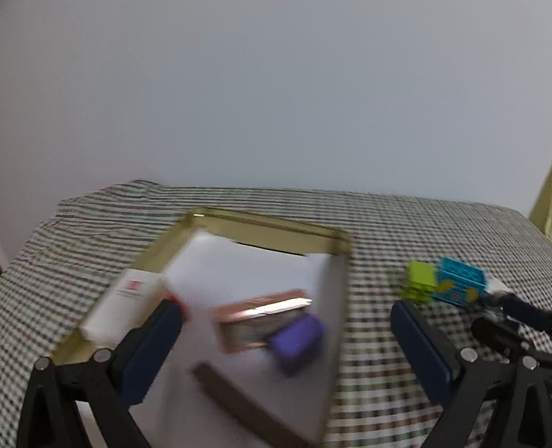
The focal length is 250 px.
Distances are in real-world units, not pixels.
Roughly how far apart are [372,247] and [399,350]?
0.480 feet

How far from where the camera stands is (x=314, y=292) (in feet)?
0.742

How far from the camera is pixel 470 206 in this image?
0.417m

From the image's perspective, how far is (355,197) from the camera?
1.360 ft

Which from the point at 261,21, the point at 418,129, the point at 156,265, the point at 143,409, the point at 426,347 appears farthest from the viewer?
the point at 418,129

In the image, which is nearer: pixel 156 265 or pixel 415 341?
pixel 415 341

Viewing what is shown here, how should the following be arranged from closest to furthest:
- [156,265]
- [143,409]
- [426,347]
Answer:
[426,347] → [143,409] → [156,265]

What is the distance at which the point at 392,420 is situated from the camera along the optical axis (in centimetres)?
12.2

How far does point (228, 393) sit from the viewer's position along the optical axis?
0.126m

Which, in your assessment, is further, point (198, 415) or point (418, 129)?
point (418, 129)

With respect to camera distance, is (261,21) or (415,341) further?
(261,21)

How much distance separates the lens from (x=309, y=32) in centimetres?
30.0

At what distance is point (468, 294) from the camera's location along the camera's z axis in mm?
195

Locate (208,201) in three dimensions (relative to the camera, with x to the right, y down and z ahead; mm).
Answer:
(-106, -36, 387)

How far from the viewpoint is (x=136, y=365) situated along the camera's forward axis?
65 millimetres

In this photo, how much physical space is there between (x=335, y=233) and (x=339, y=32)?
1.019 ft

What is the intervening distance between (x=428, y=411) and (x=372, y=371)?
0.060m

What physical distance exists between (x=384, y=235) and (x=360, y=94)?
227mm

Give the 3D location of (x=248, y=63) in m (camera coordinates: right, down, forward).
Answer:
(-0.046, -0.249, 0.332)

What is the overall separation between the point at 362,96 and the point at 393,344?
0.357m

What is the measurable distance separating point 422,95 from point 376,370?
0.416m

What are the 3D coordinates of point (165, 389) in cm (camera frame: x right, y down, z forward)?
(-8.0, 11.7, 13.8)

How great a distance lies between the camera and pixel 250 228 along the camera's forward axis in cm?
27.2
